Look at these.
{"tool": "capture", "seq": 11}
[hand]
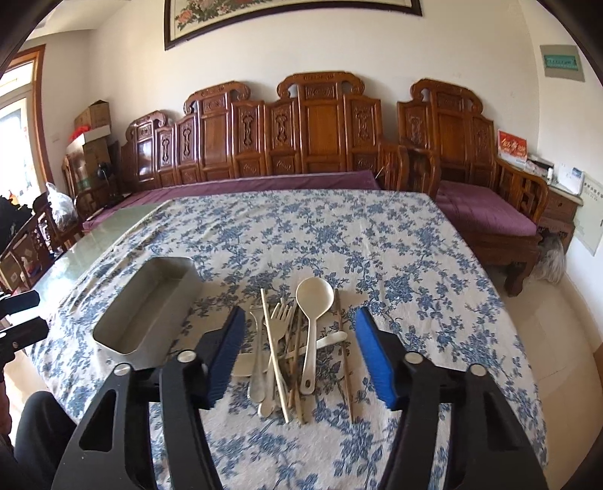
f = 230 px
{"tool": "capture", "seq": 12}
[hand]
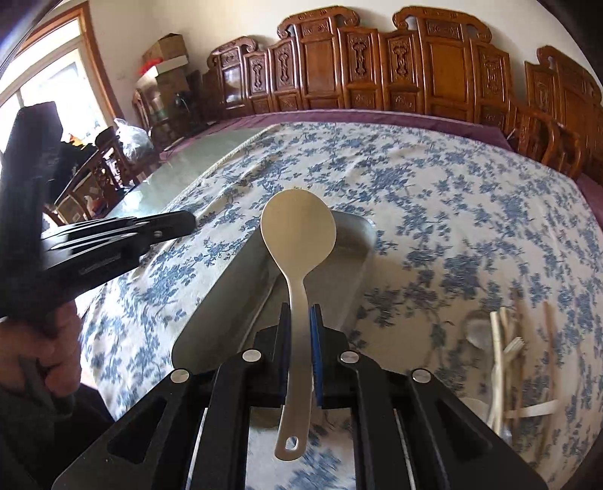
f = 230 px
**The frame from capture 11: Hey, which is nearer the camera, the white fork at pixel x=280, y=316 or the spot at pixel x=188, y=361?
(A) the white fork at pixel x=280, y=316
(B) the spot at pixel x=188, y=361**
(B)

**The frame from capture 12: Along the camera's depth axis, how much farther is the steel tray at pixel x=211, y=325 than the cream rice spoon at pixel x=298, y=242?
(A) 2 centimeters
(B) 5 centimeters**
(B)

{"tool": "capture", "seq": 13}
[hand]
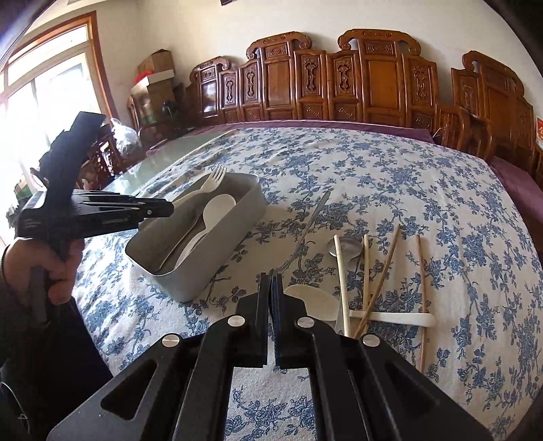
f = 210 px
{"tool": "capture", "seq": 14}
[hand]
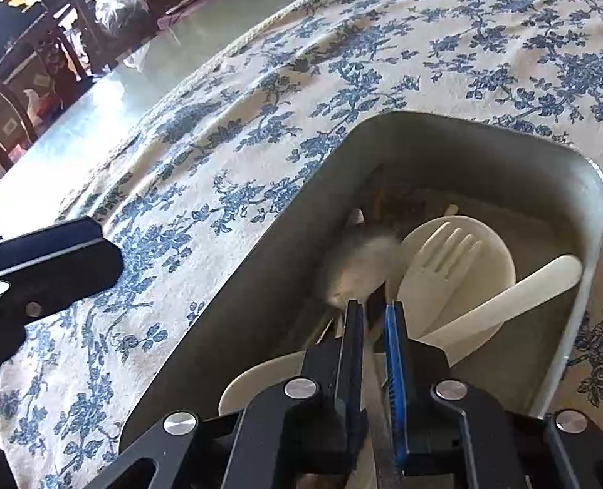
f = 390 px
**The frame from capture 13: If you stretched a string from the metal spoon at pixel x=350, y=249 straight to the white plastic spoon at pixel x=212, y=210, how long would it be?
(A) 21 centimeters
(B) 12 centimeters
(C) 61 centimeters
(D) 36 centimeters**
(A)

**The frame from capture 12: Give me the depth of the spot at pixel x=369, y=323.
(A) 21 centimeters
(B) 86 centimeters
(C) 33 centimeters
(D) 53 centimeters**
(A)

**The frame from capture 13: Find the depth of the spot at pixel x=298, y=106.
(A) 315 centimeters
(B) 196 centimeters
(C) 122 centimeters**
(C)

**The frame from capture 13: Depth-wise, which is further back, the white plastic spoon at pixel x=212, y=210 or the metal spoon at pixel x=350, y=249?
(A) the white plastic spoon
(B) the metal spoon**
(A)

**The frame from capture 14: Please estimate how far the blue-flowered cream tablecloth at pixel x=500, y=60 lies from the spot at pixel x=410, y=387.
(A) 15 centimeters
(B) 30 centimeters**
(B)

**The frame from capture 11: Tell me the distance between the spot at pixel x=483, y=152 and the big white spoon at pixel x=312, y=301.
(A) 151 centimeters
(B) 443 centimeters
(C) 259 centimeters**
(A)

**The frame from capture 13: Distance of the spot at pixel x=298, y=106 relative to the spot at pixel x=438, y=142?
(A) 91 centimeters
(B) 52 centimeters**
(A)

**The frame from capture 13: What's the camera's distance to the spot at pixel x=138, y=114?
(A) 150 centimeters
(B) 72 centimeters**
(A)

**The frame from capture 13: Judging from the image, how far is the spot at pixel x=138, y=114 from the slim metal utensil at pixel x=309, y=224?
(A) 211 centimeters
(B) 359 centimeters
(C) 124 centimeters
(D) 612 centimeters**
(A)

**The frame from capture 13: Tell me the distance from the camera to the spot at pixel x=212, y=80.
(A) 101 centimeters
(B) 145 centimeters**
(B)

